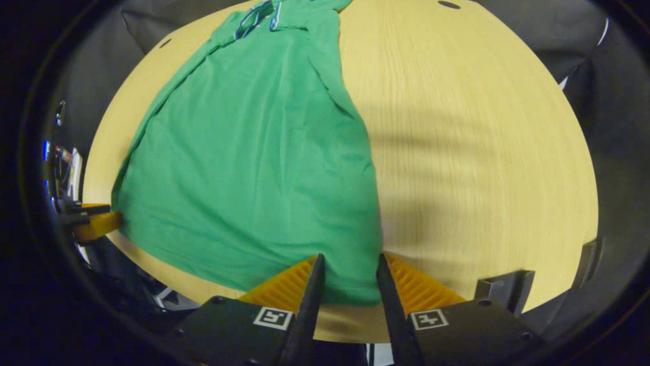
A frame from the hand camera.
[INFO] lens-to-point (301, 42) distance: 0.214 m
[INFO] point (378, 226) distance to camera: 0.144 m
[INFO] depth to point (474, 179): 0.139 m
[INFO] depth of point (458, 171): 0.144 m
[INFO] lens-to-point (223, 111) distance: 0.194 m
[INFO] distance camera to point (424, 150): 0.154 m
